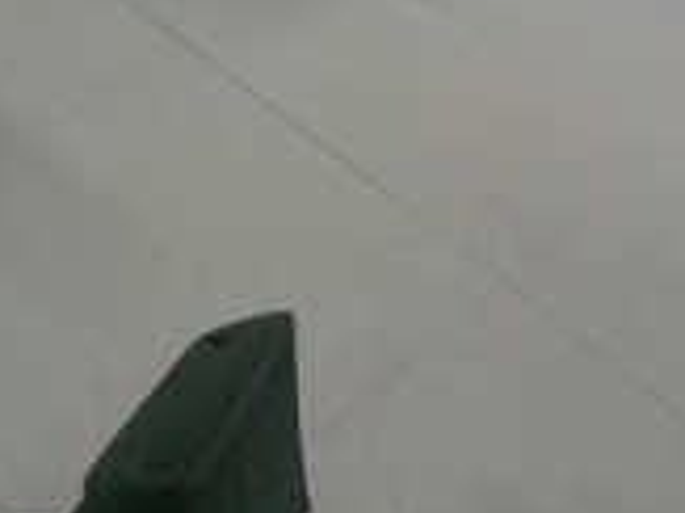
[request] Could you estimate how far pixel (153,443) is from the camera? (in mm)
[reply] 76
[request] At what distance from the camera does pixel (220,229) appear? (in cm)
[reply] 19.1
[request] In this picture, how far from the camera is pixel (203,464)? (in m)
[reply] 0.072
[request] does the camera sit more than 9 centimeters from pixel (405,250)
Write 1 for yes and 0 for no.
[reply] 1
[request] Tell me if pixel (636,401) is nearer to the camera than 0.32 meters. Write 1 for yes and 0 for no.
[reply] 1
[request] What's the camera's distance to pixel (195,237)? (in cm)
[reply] 19.0
